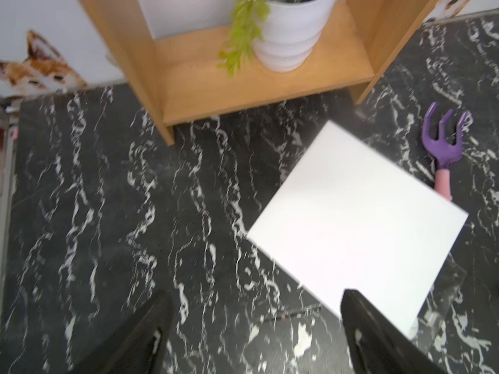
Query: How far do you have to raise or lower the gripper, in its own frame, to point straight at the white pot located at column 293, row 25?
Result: up 5.2 inches
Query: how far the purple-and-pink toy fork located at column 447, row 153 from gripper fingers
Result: roughly 17.5 inches
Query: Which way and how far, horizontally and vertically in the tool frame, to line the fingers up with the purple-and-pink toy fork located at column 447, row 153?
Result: right 13.2 inches and down 1.4 inches
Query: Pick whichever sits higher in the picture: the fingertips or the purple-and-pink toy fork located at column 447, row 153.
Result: the purple-and-pink toy fork located at column 447, row 153
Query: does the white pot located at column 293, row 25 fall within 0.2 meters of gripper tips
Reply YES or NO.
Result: NO
